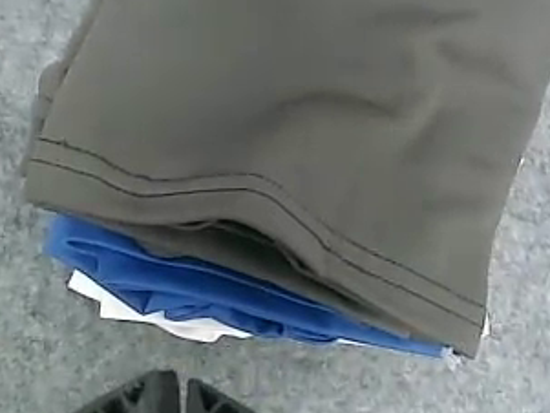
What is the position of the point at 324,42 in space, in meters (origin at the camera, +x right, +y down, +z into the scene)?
(0.017, -0.057, 0.292)

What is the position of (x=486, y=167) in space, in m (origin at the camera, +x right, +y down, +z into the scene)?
(0.074, -0.014, 0.296)

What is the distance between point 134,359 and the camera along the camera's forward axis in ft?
0.965

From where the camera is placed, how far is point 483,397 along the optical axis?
0.344 m

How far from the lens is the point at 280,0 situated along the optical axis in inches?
11.34

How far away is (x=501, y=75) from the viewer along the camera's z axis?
0.301 meters

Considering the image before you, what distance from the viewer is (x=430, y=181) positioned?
287mm

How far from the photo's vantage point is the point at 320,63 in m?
0.290

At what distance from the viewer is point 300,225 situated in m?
0.250

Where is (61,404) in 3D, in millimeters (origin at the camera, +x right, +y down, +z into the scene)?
(-75, 70, 282)

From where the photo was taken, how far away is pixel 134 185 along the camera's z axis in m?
0.245

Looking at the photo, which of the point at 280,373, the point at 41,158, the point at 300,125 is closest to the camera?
the point at 41,158

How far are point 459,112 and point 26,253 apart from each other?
161mm

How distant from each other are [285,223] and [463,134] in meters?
0.087

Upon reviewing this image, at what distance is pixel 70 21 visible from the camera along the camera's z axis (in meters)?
0.308

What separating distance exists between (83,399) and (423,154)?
0.147m

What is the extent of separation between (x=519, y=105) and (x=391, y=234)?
0.240 ft

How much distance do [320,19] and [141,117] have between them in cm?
7.9

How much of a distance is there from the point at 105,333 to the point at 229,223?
0.263 ft

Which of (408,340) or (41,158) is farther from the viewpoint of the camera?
(408,340)

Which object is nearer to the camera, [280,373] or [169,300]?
[169,300]

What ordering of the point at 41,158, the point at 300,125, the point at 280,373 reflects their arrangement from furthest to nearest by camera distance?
the point at 280,373 > the point at 300,125 > the point at 41,158

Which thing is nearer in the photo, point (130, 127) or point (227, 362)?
point (130, 127)
